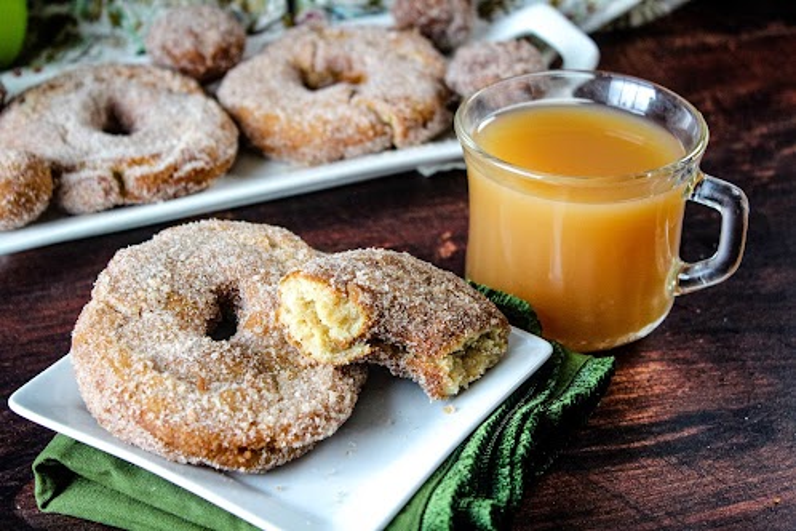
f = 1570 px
| how much farther point [159, 127] is than the glass mug at [592, 202] | 12.7 centimeters |
| depth of the mug handle | 52.9 centimeters |
| the mug handle at [728, 235] distance from point [159, 127] | 23.2 centimeters |
| viewer distance to point [620, 232] | 50.6 centimeters |
